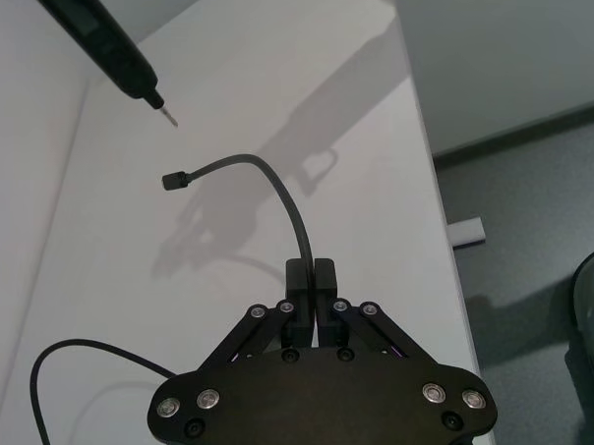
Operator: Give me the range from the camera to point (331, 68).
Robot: ~15.8 inches
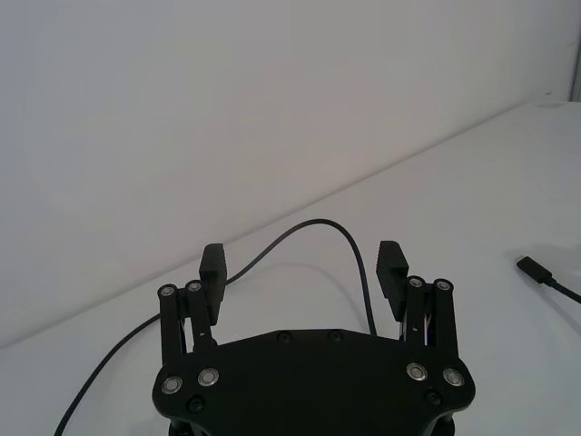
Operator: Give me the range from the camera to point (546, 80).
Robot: ~30.2 inches
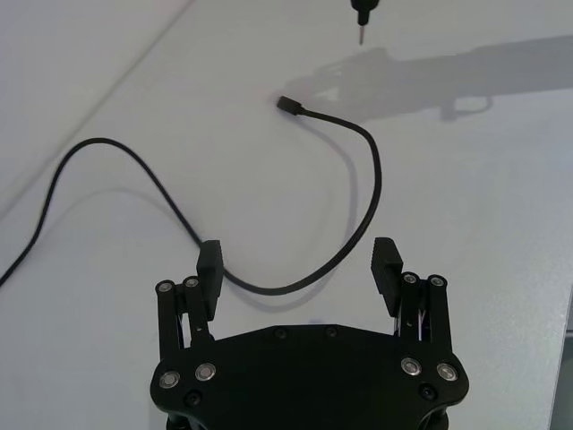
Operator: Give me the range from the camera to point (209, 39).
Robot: ~21.4 inches
